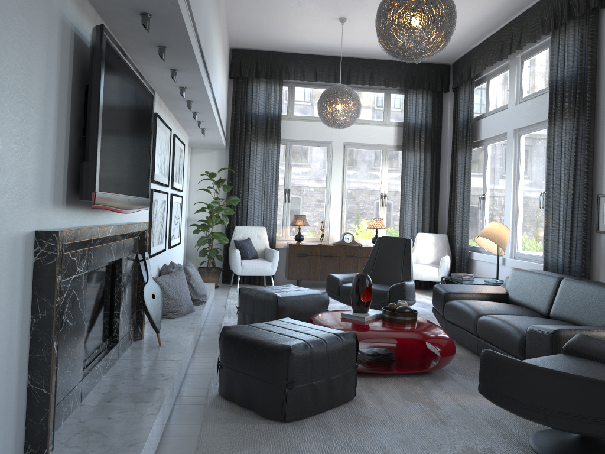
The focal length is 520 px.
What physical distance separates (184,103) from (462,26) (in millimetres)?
3652

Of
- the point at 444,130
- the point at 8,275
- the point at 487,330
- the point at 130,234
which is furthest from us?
the point at 444,130

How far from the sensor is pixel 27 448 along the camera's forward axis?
177cm

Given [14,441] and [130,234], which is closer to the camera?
[14,441]

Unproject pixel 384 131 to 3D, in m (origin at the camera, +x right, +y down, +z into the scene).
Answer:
(1.20, -1.09, 7.68)

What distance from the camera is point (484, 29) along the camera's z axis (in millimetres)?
6239

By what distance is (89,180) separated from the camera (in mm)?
2055

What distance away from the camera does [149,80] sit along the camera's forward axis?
3610 mm

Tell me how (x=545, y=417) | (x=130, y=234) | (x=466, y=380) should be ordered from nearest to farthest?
(x=545, y=417)
(x=130, y=234)
(x=466, y=380)

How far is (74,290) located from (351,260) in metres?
5.25

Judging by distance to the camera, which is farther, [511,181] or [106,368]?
[511,181]

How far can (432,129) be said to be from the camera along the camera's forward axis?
764 centimetres

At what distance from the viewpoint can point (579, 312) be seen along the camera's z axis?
3.54m

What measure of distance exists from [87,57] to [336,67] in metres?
5.53

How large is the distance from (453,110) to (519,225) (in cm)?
234

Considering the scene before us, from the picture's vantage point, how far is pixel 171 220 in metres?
4.92

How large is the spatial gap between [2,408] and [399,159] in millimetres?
6692

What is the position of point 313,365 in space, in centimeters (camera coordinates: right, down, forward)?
(5, 79, 261)

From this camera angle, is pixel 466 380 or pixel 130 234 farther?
pixel 466 380

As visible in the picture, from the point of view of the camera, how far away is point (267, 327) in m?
2.91

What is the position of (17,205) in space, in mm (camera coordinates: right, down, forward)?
(-890, -2, 1635)

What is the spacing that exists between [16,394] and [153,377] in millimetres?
1014

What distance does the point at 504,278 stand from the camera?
607 centimetres
